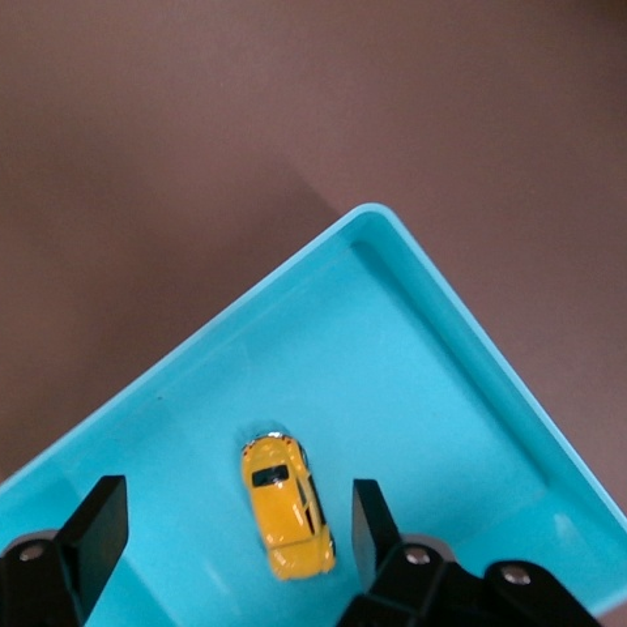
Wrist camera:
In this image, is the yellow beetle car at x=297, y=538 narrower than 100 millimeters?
Yes.
